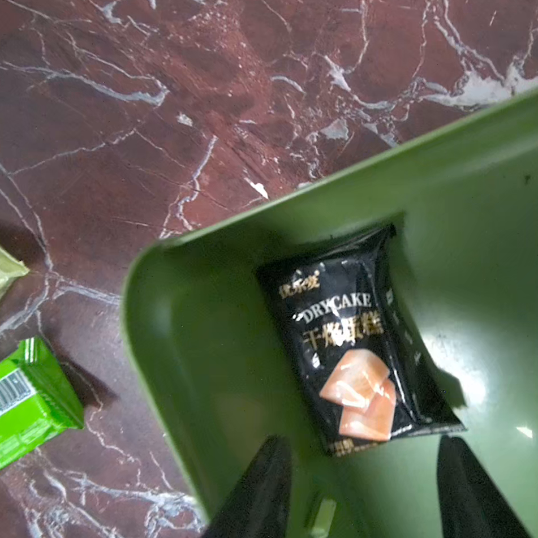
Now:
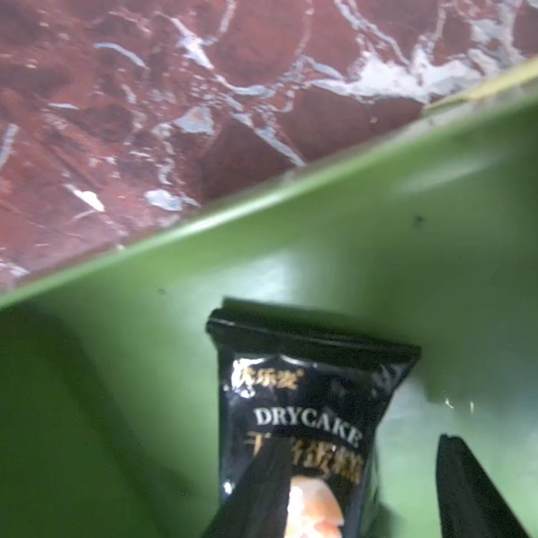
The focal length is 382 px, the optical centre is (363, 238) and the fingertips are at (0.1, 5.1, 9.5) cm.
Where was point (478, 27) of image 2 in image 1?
out of view
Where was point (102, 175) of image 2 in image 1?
[269, 171]
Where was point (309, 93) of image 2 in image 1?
[422, 105]
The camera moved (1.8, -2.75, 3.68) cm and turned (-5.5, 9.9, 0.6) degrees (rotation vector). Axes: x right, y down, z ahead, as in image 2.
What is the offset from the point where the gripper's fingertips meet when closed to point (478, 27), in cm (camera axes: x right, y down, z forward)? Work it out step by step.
In image 1: out of view, so can't triangulate
Estimated depth ≈ 16.4 cm
Right of the camera ≈ 5.0 cm
Down from the camera ≈ -8.5 cm
From the fingertips = (right, down, depth) - fingertips = (5.0, -8.5, 16.4) - (0.1, 5.1, 9.5) = (4.9, -13.6, 6.9) cm
Would the fingertips close on that exact spot? no
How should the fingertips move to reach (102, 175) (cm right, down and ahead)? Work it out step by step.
In image 1: (269, 171)
Lens distortion: small
Without the rotation = (269, 171) rotated by (5.5, -9.9, -0.6) degrees = (191, 128)
Disparity in x = 191 - 102 = 89 px
Pixels from centre = 191 - 363 = -172 px
Depth = (focal length · move right - pixels from centre · move ahead) / disparity = (382 · 1.8 - (-172) · 3.68) / 89 = (687.6 - (-632.96)) / 89 = 1320.56 / 89 = 14.8 cm
Right of the camera = (x - centre x) · depth / focal length = (102 - 363) · 14.8 / 382 = -10.1 cm
Down from the camera = (y - centre y) · depth / focal length = (175 - 238) · 14.8 / 382 = -2.4 cm
From the fingertips = (right, down, depth) - fingertips = (-10.1, -2.4, 14.8) - (0.1, 5.1, 9.5) = (-10.2, -7.5, 5.3) cm
Would the fingertips close on that exact spot? no
